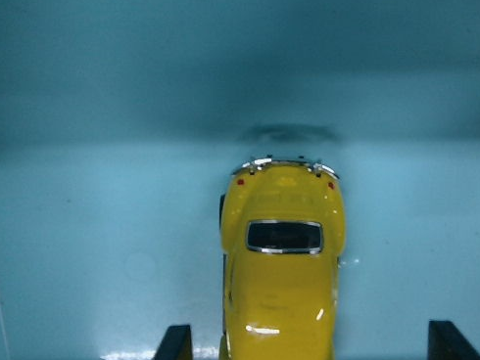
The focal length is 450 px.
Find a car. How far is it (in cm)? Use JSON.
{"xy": [282, 206], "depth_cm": 15.2}
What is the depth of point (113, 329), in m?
0.197
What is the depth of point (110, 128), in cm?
17.6
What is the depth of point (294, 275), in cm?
15.0
